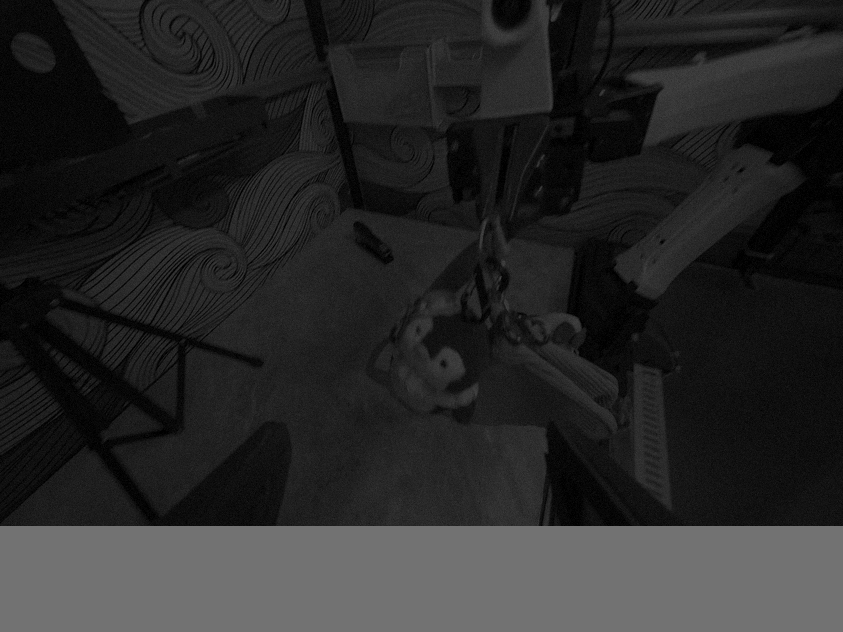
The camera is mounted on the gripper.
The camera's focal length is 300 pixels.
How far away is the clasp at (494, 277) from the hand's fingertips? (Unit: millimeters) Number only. 107
